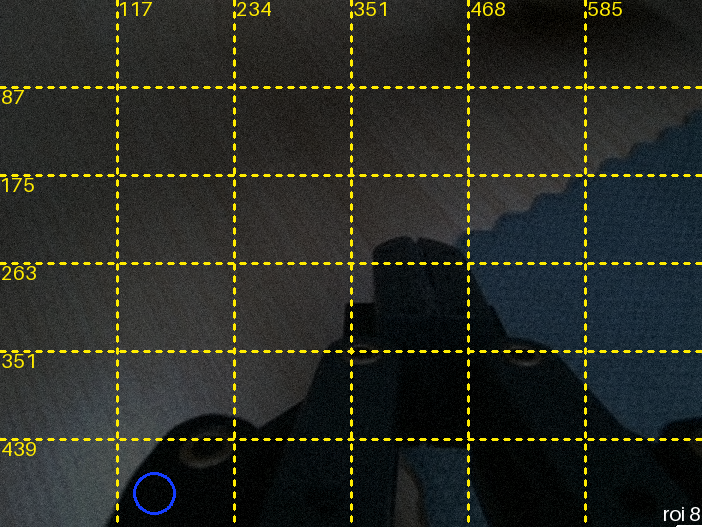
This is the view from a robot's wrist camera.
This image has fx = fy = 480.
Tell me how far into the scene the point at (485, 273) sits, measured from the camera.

0.119 m

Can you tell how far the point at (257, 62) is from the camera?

0.153 m

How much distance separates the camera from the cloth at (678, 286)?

0.119 m

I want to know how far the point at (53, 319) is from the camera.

0.109 m

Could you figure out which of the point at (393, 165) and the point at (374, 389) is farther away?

the point at (393, 165)

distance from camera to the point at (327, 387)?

0.063 m

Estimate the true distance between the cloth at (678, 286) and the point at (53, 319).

0.152 m

